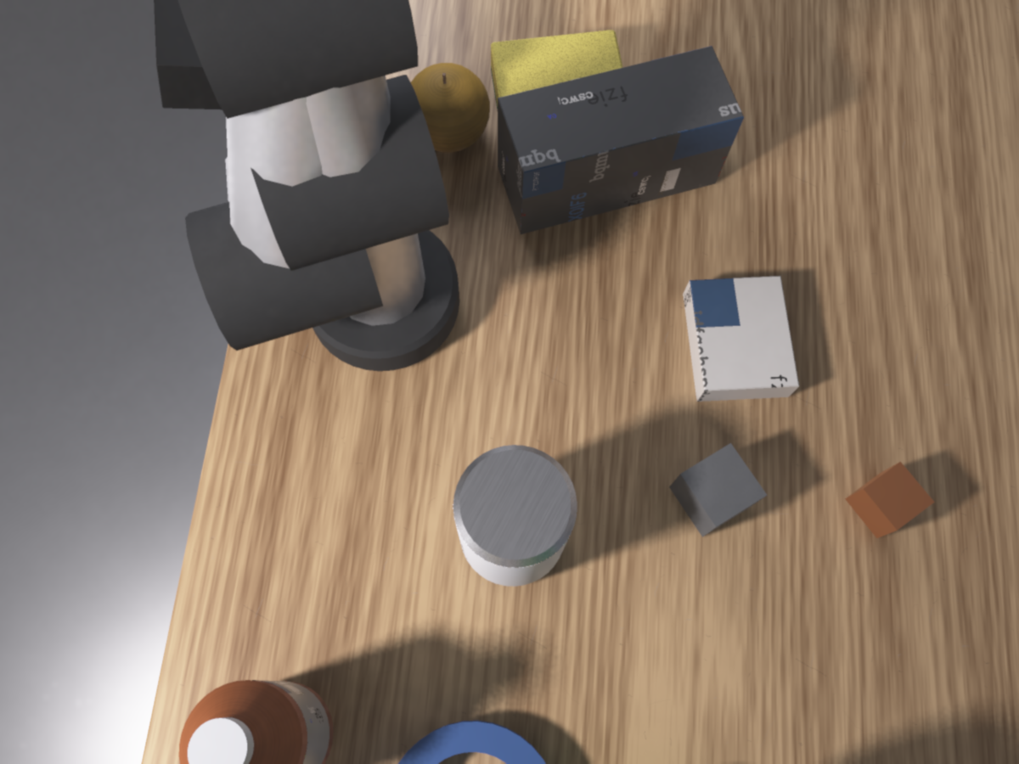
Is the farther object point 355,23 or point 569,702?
point 569,702

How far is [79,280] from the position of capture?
1.51 metres

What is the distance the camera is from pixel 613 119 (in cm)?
64.2

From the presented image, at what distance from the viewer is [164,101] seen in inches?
23.53

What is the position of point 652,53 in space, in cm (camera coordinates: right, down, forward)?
(12.3, -28.2, 77.1)

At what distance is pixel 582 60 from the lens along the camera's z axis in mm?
728

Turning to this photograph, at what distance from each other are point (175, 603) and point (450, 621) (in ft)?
0.62

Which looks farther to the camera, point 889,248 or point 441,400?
point 889,248

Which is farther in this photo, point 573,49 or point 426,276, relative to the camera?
point 573,49

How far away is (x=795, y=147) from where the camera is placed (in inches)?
29.25

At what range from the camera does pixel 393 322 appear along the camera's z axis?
64.9 cm

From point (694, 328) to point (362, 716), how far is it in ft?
1.18

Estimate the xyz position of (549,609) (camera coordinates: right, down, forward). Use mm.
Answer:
(28, 157, 621)

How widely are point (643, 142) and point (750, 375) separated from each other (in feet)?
0.60

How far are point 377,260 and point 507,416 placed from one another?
0.554ft

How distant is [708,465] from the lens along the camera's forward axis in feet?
2.01

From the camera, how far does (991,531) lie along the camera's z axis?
25.27 inches

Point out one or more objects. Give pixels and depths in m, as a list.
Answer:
- cube [717,490]: 0.606 m
